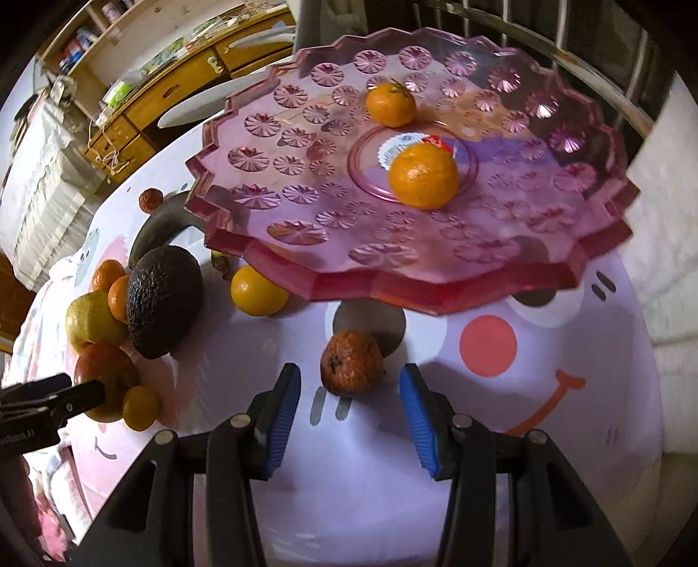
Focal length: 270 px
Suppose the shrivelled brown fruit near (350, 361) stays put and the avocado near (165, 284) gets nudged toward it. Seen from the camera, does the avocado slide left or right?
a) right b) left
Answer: a) right
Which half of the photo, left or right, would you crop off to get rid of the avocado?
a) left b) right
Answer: a) left
